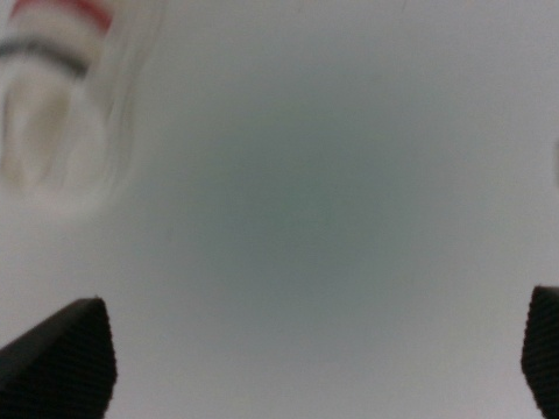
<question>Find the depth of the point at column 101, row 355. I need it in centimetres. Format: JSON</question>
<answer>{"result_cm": 11.7}</answer>
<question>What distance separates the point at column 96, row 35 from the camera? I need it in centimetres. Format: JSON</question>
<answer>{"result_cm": 22.6}</answer>
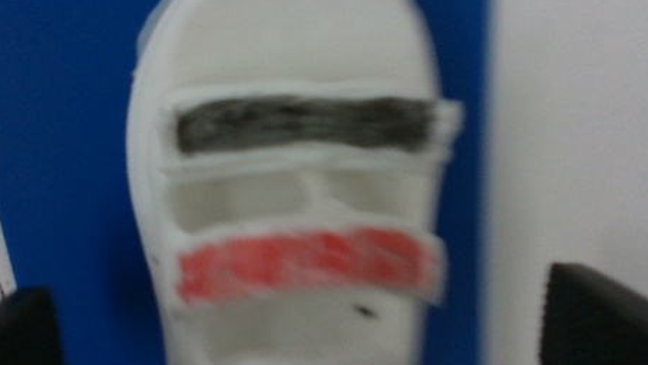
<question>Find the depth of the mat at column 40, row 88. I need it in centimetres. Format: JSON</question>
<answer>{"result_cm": 12.3}</answer>
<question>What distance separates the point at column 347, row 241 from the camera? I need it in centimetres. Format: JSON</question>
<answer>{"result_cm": 10.3}</answer>
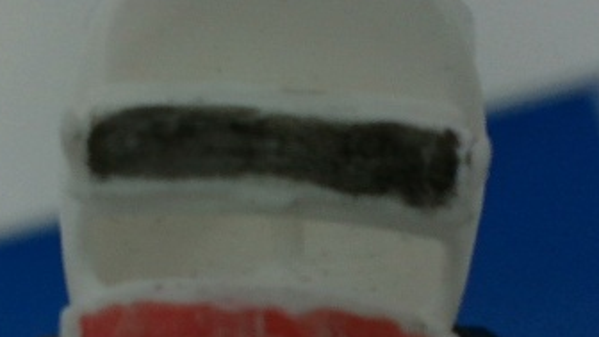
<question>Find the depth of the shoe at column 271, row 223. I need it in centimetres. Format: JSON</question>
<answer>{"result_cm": 8.7}</answer>
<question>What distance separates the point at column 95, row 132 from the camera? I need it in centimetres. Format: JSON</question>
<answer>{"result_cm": 8.5}</answer>
